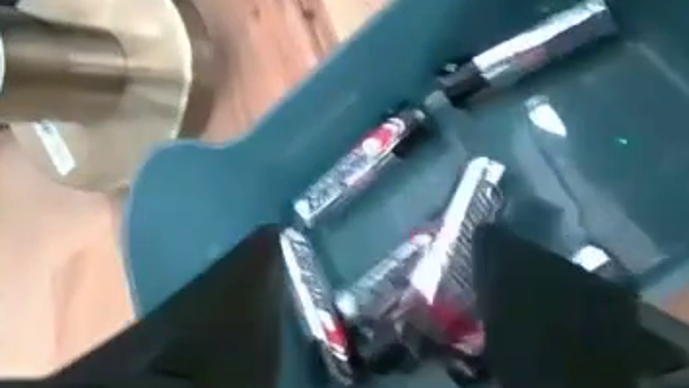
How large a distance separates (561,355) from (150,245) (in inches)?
4.69

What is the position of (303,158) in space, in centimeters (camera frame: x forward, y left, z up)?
(20.1, 1.3, 1.2)

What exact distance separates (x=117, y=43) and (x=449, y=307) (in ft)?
0.542

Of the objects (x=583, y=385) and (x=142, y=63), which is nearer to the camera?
(x=583, y=385)

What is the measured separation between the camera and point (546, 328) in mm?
80

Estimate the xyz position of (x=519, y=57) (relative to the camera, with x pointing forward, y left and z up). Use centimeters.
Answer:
(17.4, -4.9, 3.8)

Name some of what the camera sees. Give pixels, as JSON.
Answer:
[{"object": "batteries", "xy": [404, 268]}]

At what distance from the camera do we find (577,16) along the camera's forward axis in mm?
166

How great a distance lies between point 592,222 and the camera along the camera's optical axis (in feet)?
0.546

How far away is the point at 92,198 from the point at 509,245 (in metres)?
0.241

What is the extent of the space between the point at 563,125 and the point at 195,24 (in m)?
0.153

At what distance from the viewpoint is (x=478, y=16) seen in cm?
17.9

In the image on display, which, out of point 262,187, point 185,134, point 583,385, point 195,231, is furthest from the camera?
point 185,134

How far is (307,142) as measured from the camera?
0.197 metres

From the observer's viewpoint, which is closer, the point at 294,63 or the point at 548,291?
the point at 548,291

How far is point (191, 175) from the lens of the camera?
0.603 ft

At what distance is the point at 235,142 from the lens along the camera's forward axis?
0.189 meters

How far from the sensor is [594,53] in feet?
0.572
